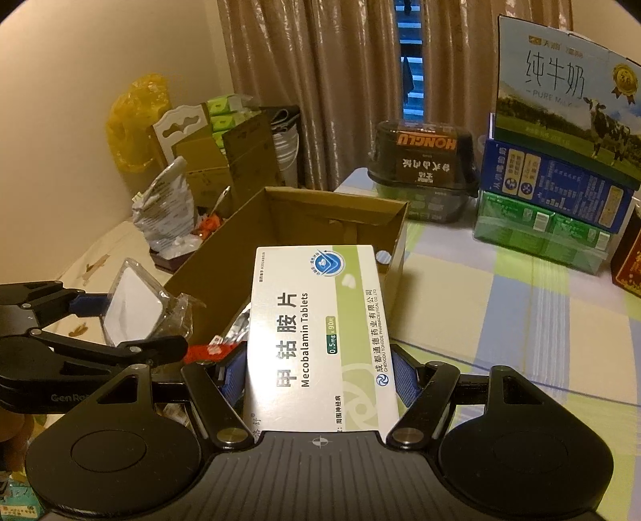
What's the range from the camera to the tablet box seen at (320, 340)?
12.8 centimeters

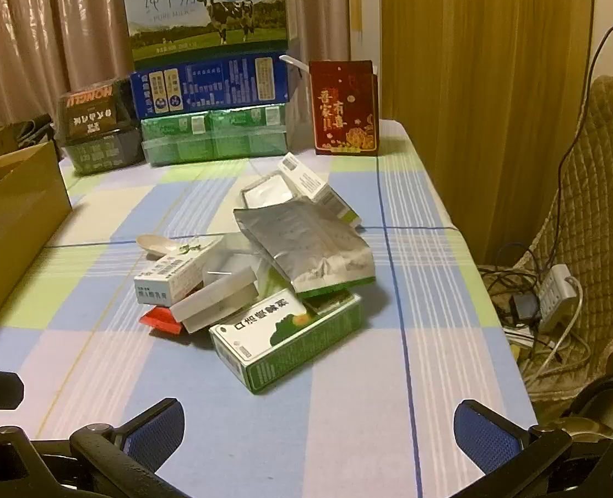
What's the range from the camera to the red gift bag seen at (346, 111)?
64.2 centimeters

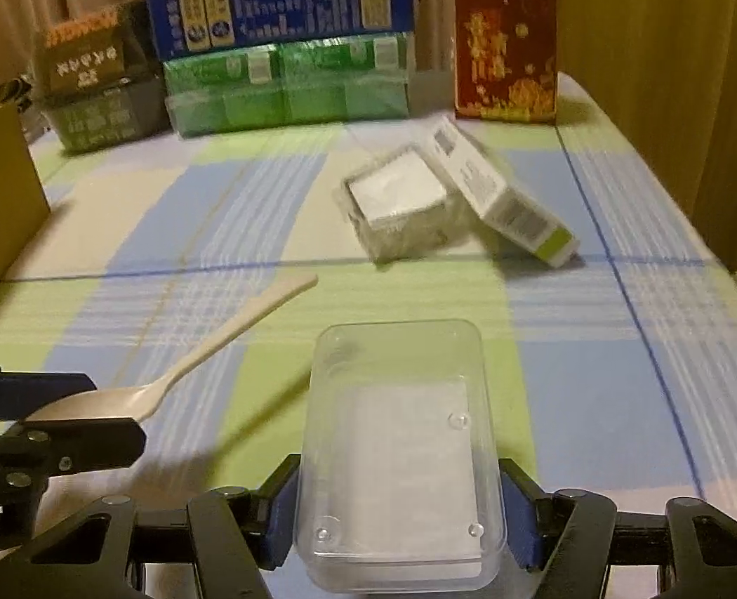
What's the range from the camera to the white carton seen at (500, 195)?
28.0 centimeters

